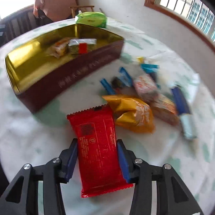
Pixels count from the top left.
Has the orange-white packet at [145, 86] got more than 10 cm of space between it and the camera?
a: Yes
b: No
a
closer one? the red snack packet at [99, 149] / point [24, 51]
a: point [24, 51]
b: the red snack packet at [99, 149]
b
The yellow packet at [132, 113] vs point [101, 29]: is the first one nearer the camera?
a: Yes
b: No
a
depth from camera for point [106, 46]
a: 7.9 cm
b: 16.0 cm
b
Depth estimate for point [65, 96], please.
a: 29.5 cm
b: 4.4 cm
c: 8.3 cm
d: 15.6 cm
d
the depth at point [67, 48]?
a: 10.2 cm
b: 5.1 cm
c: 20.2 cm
c
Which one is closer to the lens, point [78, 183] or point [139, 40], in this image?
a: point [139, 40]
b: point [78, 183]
b
